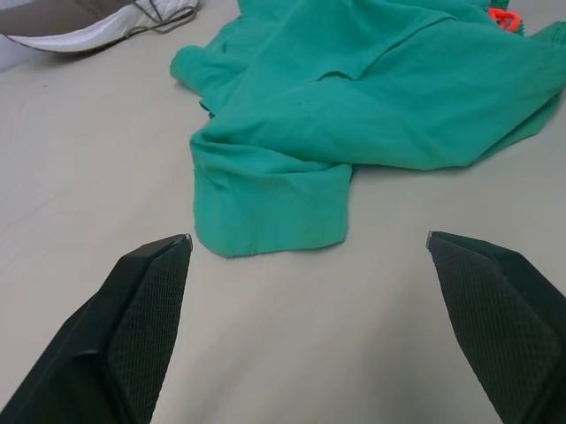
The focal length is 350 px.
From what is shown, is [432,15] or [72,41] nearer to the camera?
[432,15]

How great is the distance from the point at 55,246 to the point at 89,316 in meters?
0.211

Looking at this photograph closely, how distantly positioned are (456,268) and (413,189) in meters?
0.126

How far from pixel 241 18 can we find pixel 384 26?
267mm

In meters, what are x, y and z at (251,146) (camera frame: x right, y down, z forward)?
(-0.017, -0.039, 0.194)

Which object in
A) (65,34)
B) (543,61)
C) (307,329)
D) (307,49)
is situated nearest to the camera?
(307,329)

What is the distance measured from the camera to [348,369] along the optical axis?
13.3 centimetres

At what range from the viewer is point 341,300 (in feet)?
0.530

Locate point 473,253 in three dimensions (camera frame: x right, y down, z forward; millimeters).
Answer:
(44, 9, 80)

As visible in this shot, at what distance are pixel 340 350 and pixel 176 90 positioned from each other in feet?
1.062

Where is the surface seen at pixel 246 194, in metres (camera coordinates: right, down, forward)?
(-0.020, -0.011, 0.194)

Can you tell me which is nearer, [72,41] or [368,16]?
[368,16]

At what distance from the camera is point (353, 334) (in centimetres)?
14.4

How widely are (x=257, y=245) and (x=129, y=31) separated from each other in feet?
1.580

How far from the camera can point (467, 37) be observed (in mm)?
205

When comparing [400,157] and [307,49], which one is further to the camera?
[307,49]

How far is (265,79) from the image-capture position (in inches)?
9.52

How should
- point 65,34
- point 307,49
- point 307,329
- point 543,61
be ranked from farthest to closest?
point 65,34 → point 307,49 → point 543,61 → point 307,329

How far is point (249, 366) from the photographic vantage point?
0.474 feet

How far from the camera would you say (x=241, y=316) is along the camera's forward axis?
167 millimetres

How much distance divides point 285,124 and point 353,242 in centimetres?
7.5

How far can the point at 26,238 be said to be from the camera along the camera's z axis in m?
0.248

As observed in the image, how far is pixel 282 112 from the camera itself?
0.645ft
